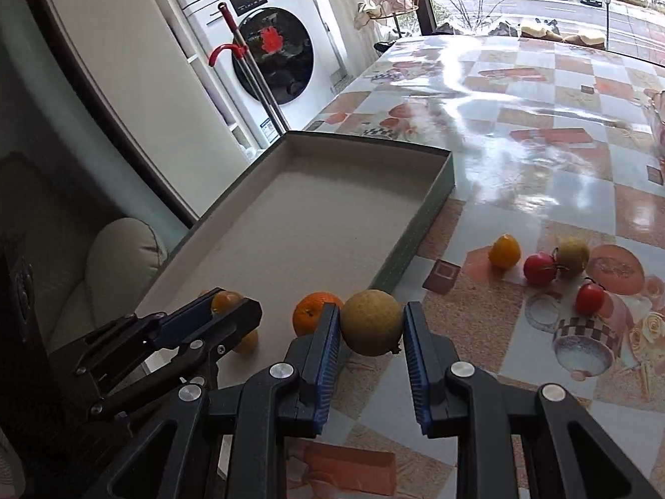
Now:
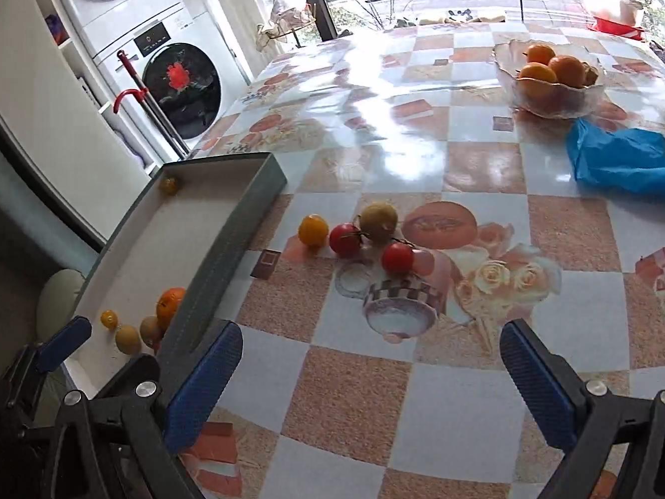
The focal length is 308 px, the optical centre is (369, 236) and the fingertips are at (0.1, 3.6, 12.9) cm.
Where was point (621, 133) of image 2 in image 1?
out of view
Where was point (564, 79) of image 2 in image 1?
out of view
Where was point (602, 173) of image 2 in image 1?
out of view
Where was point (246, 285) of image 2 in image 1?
[417, 297]
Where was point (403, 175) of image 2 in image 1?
[578, 208]
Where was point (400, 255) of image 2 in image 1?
[594, 296]
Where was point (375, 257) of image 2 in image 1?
[564, 292]
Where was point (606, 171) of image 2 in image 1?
out of view
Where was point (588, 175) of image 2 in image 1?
out of view
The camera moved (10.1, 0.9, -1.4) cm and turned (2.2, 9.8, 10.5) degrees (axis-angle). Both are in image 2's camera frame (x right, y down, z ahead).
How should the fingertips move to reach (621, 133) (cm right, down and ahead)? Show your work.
In image 1: out of view, so can't triangulate
Depth by eye ≈ 18.9 cm
Right of the camera ≈ 22.0 cm
Down from the camera ≈ -8.9 cm
From the fingertips = (right, down, depth) − fingertips = (22.0, -8.9, 18.9) − (0.1, 3.6, 12.9) = (21.9, -12.5, 6.0) cm
Between the fingers? no
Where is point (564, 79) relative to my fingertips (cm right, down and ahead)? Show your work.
In image 1: out of view, so can't triangulate
Depth by eye ≈ 20.9 cm
Right of the camera ≈ 17.7 cm
Down from the camera ≈ -14.1 cm
From the fingertips = (right, down, depth) − fingertips = (17.7, -14.1, 20.9) − (0.1, 3.6, 12.9) = (17.6, -17.7, 8.0) cm
Between the fingers? no
